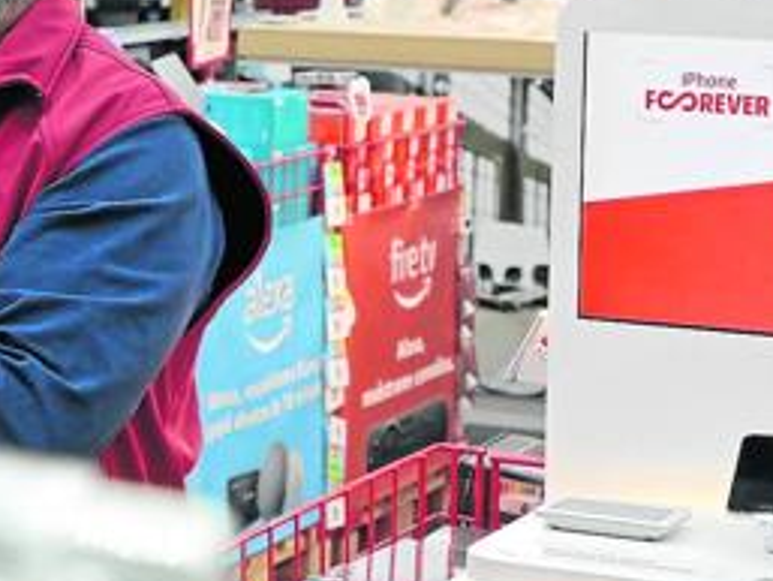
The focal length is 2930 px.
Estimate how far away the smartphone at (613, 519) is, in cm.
252.7
